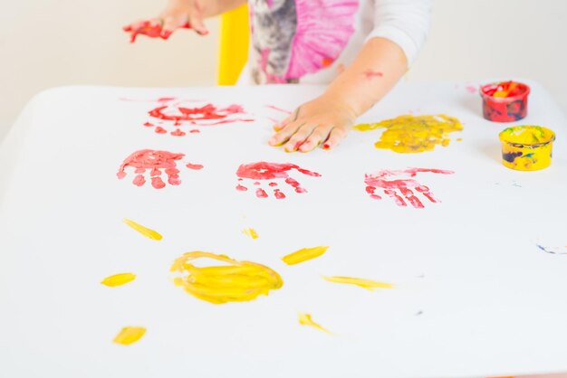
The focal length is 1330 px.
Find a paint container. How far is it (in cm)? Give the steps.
Position in the image: (526, 147)
Edge pixels: (502, 148), (552, 146)
Span in pixels = sqrt((552 - 502)^2 + (148 - 146)^2) = 50 px
Physical span ≈ 5.8 cm
Distance from the camera = focal length * physical span / span in pixels = 1330 * 5.8 / 50 = 154.3 cm
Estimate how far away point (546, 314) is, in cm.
128.0
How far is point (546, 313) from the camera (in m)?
1.281
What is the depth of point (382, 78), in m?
1.733
